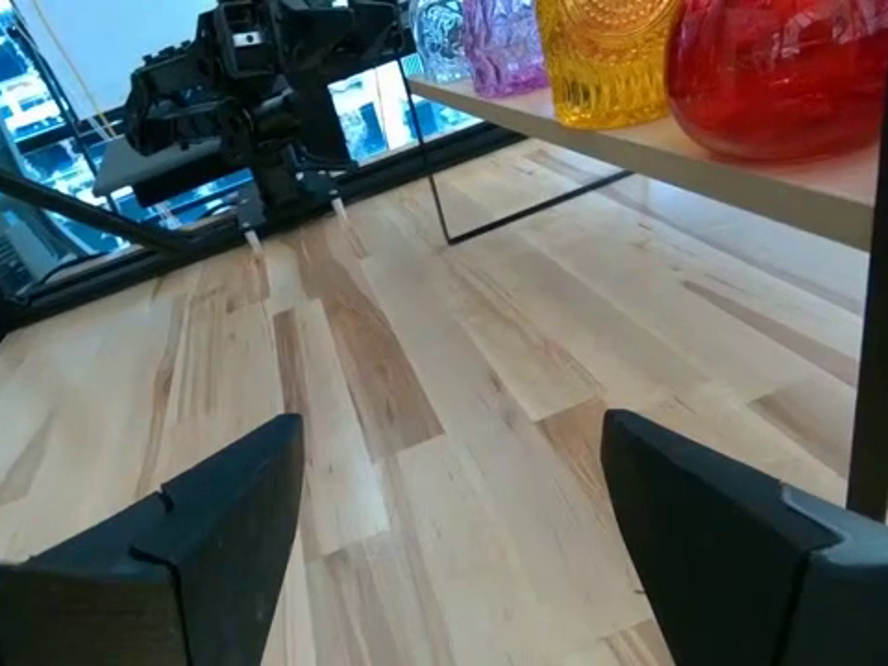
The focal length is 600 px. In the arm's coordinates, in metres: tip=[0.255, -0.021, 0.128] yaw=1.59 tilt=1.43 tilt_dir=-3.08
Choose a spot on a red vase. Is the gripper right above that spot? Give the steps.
Red vase: at (776, 61)
Where the gripper would land: below the picture
Offset right in the picture ≈ 0.095 m
Offset up in the picture ≈ 0.073 m
Picture right, in the arm's axes = (cos(yaw), sin(yaw)) = (cos(1.59), sin(1.59)) = (-0.019, 1.000)
Picture up, in the arm's axes = (-sin(yaw), cos(yaw)) = (-1.000, -0.019)
Move = offset right × picture right + offset up × picture up = 0.095 × (-0.019, 1.000) + 0.073 × (-1.000, -0.019) = (-0.075, 0.094) m
Goal = tip + move = (0.255, -0.021) + (-0.075, 0.094) = (0.180, 0.073) m
Distance to move = √((-0.075)² + 0.094²) = 0.120 m
Lined up (within 0.02 m)? 0.120 ≥ 0.02, so no
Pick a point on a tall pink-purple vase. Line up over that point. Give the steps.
Tall pink-purple vase: at (504, 47)
Where the gripper would land: below the picture
Offset right in the picture ≈ 0.057 m
Offset up in the picture ≈ 0.258 m
Picture right, in the arm's axes = (cos(yaw), sin(yaw)) = (cos(1.59), sin(1.59)) = (-0.019, 1.000)
Picture up, in the arm's axes = (-sin(yaw), cos(yaw)) = (-1.000, -0.019)
Move = offset right × picture right + offset up × picture up = 0.057 × (-0.019, 1.000) + 0.258 × (-1.000, -0.019) = (-0.259, 0.052) m
Goal = tip + move = (0.255, -0.021) + (-0.259, 0.052) = (-0.004, 0.031) m
Distance to move = √((-0.259)² + 0.052²) = 0.264 m
Lined up before moving (within 0.02 m)? 0.264 ≥ 0.02, so no
